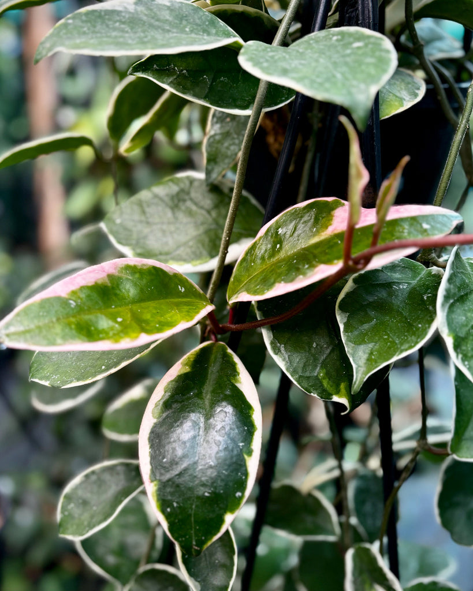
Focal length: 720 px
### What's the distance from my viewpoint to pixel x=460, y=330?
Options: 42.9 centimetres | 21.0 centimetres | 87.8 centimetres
21.0 centimetres

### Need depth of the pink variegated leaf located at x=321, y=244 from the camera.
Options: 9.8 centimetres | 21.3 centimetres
21.3 centimetres

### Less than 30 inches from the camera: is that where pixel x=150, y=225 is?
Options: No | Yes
Yes

